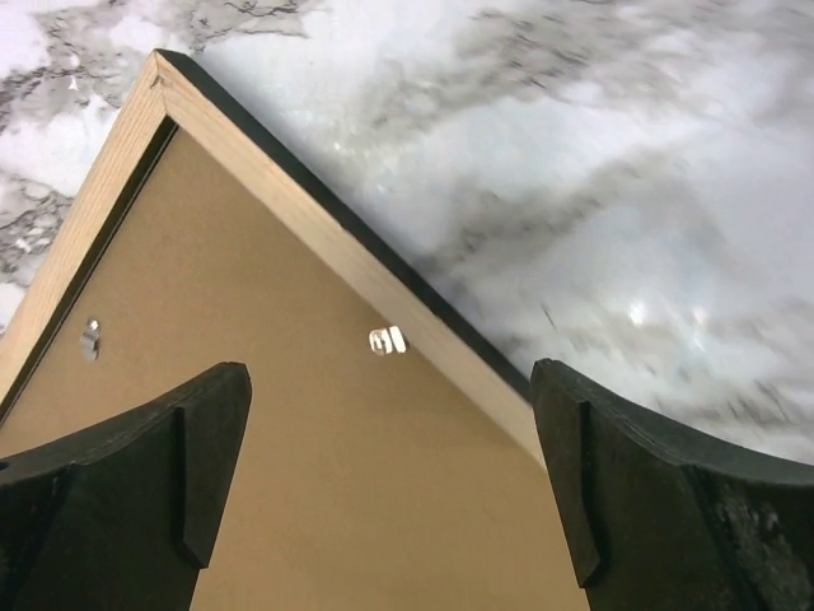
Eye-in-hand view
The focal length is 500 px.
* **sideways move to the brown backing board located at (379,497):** 0.009 m left
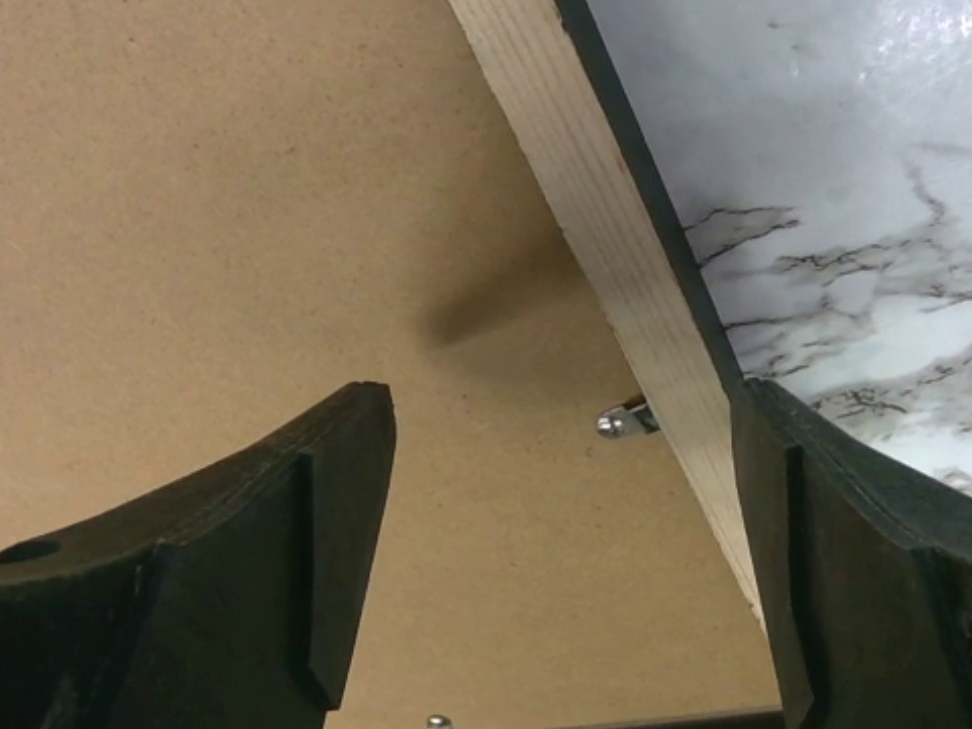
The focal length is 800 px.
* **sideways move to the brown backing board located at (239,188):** 0.065 m left
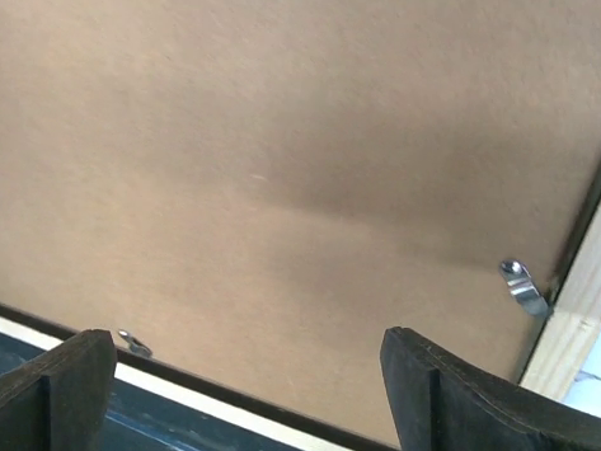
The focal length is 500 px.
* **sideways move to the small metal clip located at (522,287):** 0.096 m right
